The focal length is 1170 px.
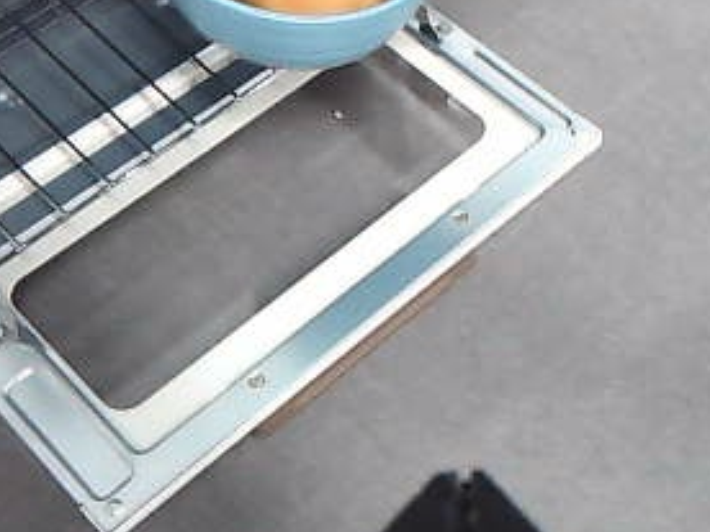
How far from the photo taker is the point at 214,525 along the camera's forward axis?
0.515m

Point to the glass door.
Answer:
(261, 255)

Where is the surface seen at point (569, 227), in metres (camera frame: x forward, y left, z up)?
(0.586, -0.109, 0.020)

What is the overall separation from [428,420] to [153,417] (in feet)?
0.408

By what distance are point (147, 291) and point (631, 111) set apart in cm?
27.1

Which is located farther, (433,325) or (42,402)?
(433,325)

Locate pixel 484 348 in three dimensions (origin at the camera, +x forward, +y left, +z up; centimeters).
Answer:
(55.3, -6.2, -3.9)

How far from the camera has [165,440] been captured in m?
0.487

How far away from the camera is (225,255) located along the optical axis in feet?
1.931

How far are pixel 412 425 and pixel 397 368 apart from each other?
30mm

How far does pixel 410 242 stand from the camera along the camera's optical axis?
0.532m

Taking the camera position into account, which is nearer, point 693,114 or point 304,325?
point 304,325

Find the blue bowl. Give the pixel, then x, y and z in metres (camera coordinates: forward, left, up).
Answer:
(291, 39), at (0.483, 0.025, 0.093)

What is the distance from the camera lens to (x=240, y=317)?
0.569 meters

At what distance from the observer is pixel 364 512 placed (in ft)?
1.686

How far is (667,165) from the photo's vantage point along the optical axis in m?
0.603

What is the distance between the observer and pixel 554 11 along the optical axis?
662 millimetres

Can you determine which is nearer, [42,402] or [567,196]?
[42,402]

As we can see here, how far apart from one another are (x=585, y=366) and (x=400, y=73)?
201 mm
